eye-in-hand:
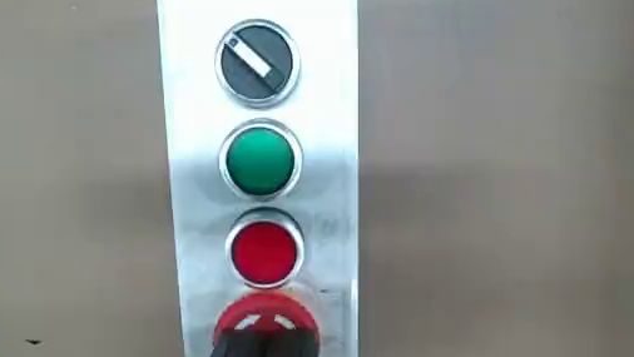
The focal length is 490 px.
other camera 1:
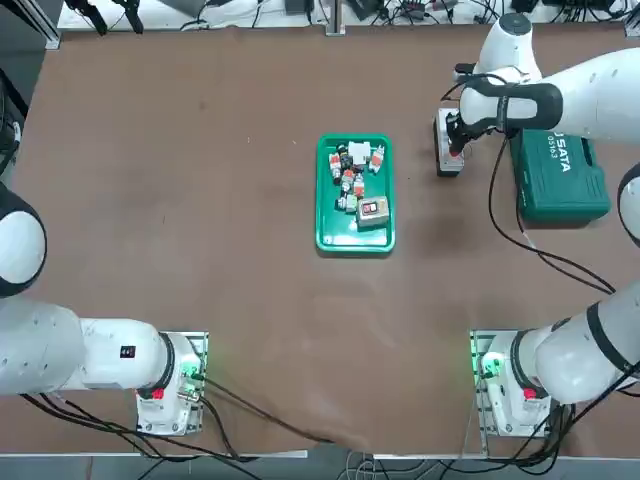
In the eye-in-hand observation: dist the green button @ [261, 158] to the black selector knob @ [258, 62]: 0.033 metres
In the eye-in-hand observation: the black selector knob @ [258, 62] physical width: 0.026 metres
